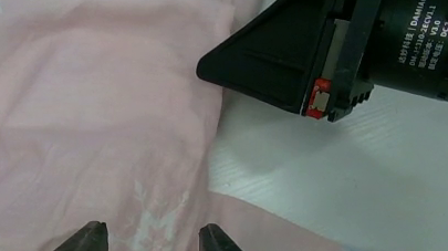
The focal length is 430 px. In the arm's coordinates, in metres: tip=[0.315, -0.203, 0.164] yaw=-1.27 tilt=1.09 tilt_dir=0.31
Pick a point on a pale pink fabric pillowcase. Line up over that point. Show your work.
Pale pink fabric pillowcase: pixel (13, 108)
Going straight down, the gripper lands at: (161, 245)
Offset right in the image ≈ -0.098 m
Offset up in the image ≈ 0.091 m
Image right, in the arm's axes = (cos(yaw), sin(yaw)) = (cos(-1.27), sin(-1.27)) = (0.296, -0.955)
Image up, in the arm's axes = (-sin(yaw), cos(yaw)) = (0.955, 0.296)
Move = offset right × image right + offset up × image up = -0.098 × (0.296, -0.955) + 0.091 × (0.955, 0.296) = (0.058, 0.121) m
New position = tip + move = (0.315, -0.203) + (0.058, 0.121) = (0.373, -0.082) m
Length of the move = √(0.058² + 0.121²) = 0.134 m
Lined up before moving (within 0.02 m)? 0.134 ≥ 0.02, so no
